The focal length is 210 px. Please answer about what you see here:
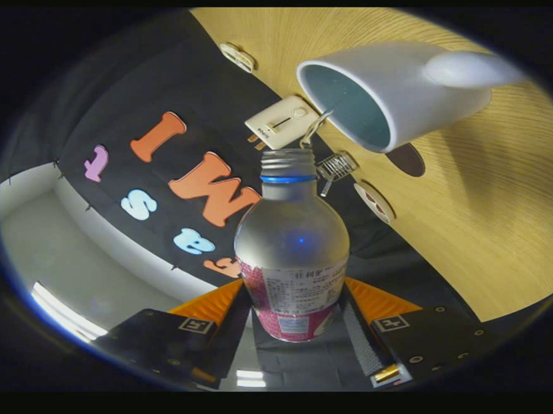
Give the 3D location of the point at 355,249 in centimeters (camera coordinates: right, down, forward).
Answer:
(52.4, 33.0, 128.3)

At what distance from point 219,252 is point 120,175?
79.5 cm

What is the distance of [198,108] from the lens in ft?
2.397

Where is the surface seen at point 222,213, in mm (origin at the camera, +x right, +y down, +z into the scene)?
(-284, 37, 1055)

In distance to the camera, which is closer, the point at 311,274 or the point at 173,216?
the point at 311,274

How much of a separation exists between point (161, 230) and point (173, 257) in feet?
0.907

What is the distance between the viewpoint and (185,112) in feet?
2.392

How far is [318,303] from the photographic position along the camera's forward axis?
10.6cm

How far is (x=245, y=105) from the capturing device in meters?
0.754

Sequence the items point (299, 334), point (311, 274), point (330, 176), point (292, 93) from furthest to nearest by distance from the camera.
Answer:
1. point (330, 176)
2. point (292, 93)
3. point (299, 334)
4. point (311, 274)

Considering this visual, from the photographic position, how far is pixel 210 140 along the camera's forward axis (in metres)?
0.823

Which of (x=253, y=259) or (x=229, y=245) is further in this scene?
(x=229, y=245)

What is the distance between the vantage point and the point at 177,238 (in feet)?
3.679

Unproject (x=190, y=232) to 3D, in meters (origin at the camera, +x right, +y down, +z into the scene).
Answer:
(-0.492, 0.164, 1.105)

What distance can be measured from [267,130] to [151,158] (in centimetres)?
66.2

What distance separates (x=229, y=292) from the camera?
116 millimetres

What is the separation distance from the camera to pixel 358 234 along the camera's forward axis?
4.174 ft

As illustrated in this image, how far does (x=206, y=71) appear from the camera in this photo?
0.637m

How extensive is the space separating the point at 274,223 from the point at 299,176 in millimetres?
28

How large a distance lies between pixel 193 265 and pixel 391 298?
1401 mm

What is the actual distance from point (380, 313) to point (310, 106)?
509 mm

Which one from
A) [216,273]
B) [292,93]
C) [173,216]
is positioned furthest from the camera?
[216,273]

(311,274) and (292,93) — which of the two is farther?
(292,93)
